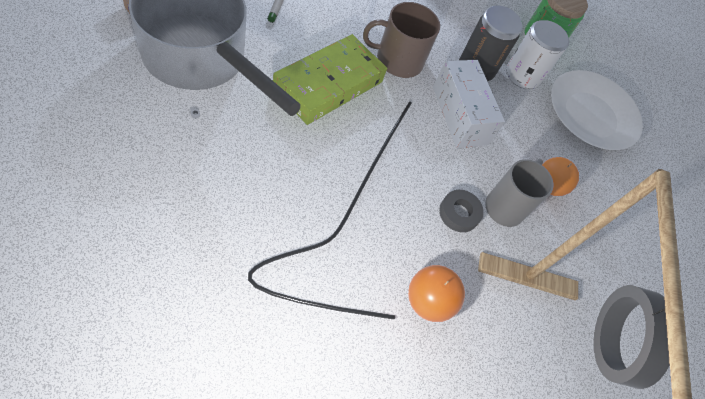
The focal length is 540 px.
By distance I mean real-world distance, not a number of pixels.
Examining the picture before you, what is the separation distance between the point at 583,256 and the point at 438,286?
30.3 centimetres

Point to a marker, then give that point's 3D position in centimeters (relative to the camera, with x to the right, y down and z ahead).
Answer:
[278, 1], at (-13.4, -36.0, 98.0)

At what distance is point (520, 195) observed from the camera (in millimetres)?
781

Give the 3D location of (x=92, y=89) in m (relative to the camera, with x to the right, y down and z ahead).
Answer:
(-0.396, -0.168, 0.833)

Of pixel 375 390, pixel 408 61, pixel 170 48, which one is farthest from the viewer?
pixel 408 61

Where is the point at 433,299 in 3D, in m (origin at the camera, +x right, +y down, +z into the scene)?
(0.106, 0.131, 0.701)

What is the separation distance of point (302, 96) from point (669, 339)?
1.984 feet

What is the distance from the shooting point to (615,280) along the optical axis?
2.776 ft

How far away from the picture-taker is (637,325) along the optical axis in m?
0.81

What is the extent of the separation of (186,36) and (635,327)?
86.3cm

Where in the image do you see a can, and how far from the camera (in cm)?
(537,54), 94.0 cm

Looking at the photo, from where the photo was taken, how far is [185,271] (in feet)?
2.38

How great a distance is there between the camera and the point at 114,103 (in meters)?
0.83

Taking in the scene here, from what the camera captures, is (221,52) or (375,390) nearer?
(375,390)

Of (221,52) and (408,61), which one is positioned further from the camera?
(408,61)

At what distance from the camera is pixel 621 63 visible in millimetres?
1109

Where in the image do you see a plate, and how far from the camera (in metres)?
(596, 110), 1.020 metres

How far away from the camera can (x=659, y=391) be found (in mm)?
768

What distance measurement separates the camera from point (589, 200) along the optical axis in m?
0.92

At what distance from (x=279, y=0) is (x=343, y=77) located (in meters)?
0.22
